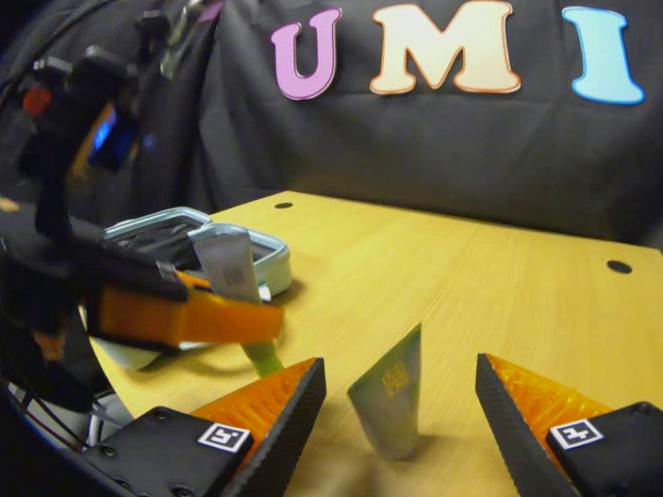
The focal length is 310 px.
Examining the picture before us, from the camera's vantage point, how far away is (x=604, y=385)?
0.646 ft

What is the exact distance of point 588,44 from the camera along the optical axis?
0.33 m

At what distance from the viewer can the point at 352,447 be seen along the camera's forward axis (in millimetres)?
227

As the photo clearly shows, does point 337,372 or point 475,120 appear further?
point 475,120

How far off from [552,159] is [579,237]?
22.1cm

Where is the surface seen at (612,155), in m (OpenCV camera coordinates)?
(0.589, -0.226, 0.403)

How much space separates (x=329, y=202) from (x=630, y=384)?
2.799ft

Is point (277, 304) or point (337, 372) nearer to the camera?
point (337, 372)

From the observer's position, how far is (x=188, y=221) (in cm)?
66.8

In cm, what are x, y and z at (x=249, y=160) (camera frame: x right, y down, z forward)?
(-31.1, -34.9, 102.9)

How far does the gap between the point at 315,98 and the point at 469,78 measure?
439mm

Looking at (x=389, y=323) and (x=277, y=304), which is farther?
(x=277, y=304)

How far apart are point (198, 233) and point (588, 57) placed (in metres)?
0.94

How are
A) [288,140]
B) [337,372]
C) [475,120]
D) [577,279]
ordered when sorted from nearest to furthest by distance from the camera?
[337,372] < [577,279] < [475,120] < [288,140]

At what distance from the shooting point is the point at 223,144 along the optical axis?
1.03 meters

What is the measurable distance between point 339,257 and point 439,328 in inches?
10.25

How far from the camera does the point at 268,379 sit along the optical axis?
0.13 m

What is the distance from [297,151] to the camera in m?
0.89

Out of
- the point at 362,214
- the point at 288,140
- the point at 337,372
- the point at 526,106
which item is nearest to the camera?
the point at 337,372

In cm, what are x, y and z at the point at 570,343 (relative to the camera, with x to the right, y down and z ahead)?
(28.8, 14.7, 27.3)

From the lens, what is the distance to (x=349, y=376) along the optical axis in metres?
0.31

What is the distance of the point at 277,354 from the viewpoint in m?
0.36

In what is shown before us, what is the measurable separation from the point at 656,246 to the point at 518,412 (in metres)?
0.75
